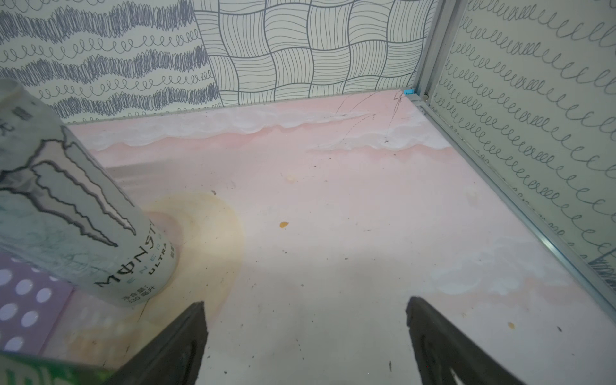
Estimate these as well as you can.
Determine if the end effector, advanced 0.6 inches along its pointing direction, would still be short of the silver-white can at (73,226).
yes
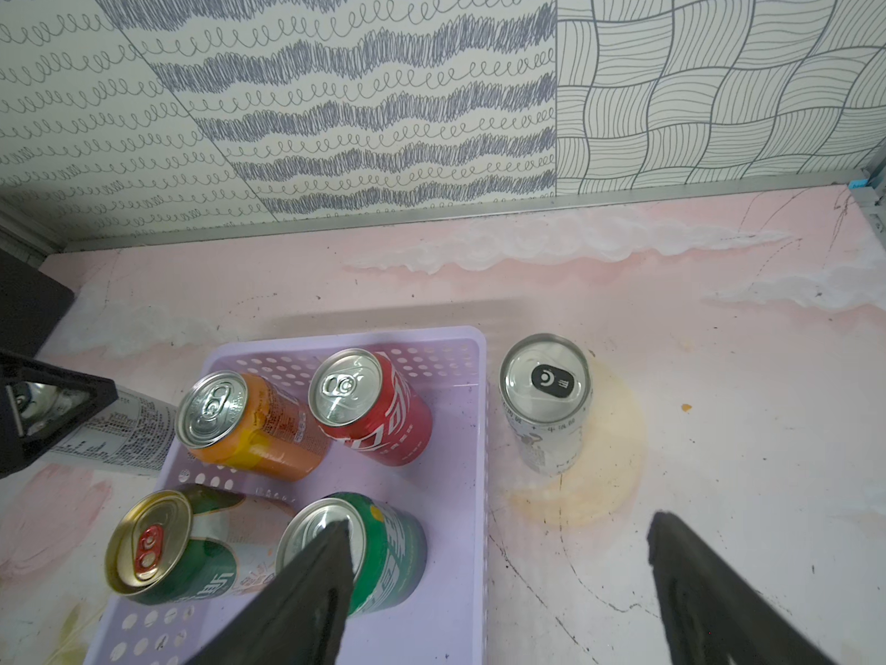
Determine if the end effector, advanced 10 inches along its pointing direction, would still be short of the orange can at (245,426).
no
